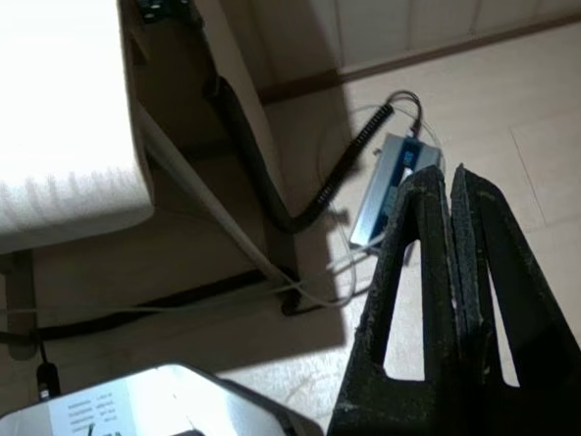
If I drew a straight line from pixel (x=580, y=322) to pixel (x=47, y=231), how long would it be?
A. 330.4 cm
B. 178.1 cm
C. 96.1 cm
C
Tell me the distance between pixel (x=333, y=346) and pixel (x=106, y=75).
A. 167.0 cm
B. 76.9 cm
B
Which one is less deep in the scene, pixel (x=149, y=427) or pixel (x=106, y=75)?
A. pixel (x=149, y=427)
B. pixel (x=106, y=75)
B
